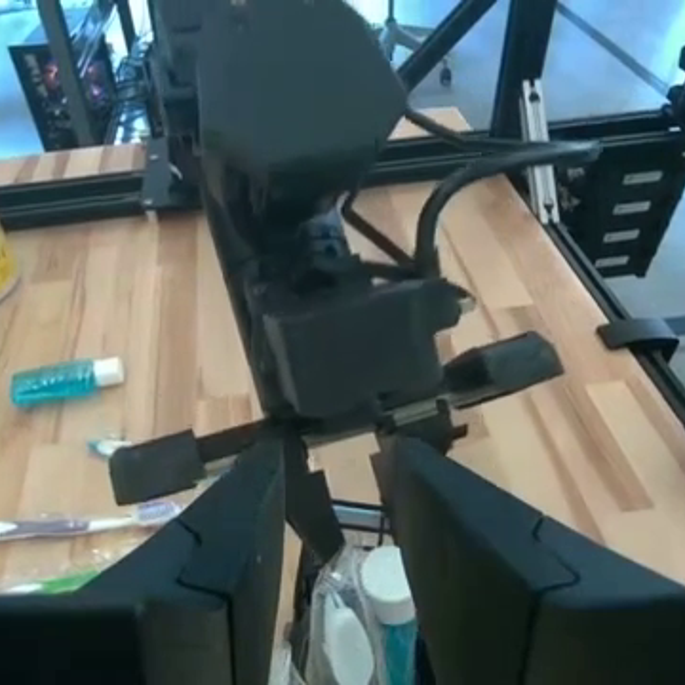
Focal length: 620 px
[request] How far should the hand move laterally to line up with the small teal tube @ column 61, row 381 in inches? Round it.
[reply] left by 8
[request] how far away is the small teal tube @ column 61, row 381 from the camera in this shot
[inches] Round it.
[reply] 20
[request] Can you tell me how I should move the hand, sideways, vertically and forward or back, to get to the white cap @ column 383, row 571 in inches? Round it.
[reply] right by 1, down by 3 and forward by 2
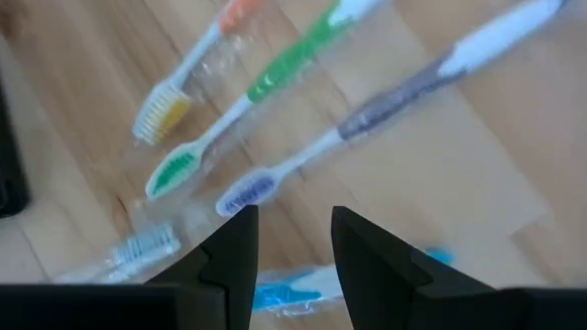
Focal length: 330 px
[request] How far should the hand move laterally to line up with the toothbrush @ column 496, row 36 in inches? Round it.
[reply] right by 4
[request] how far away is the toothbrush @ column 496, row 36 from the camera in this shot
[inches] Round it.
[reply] 6
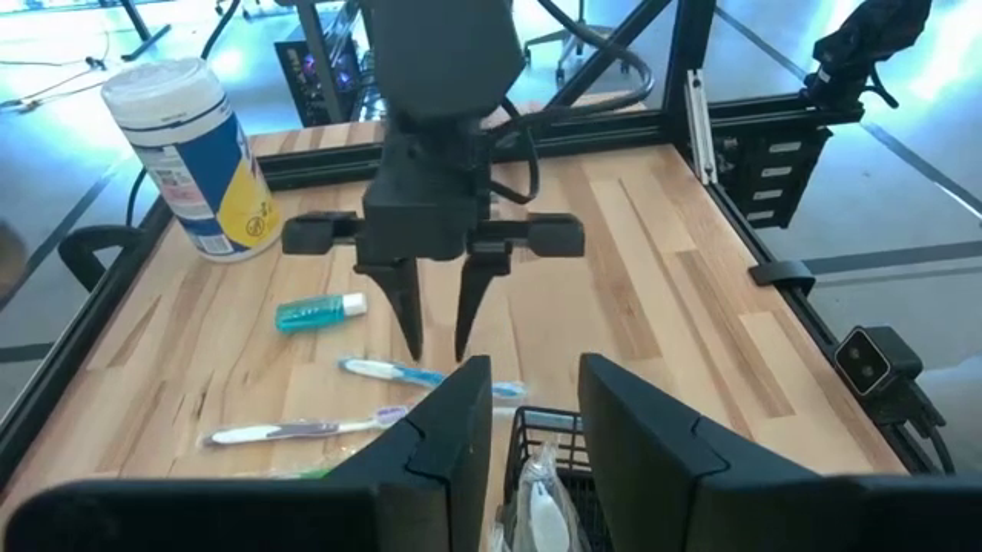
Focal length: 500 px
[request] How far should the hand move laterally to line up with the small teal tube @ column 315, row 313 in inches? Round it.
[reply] left by 8
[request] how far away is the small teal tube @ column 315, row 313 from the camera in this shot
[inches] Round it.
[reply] 20
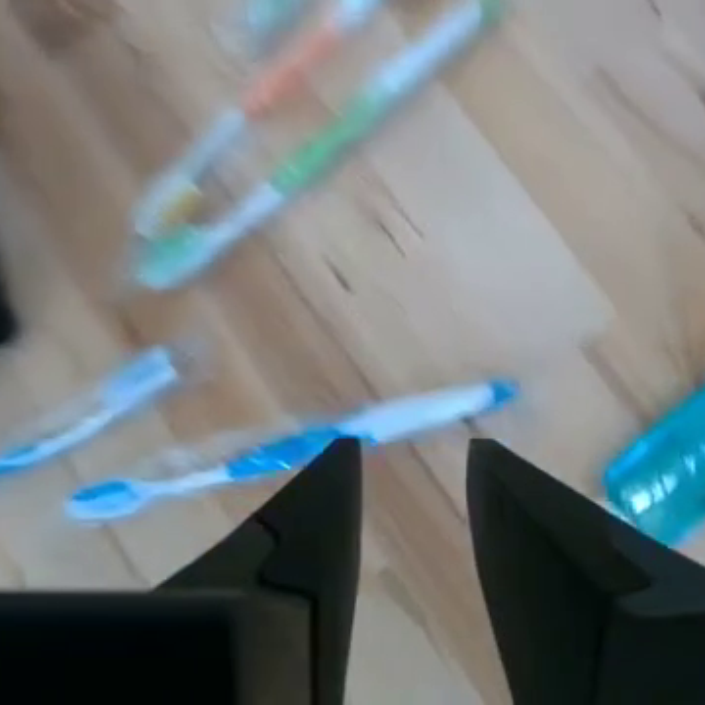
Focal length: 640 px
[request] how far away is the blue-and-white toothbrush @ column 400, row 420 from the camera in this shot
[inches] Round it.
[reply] 10
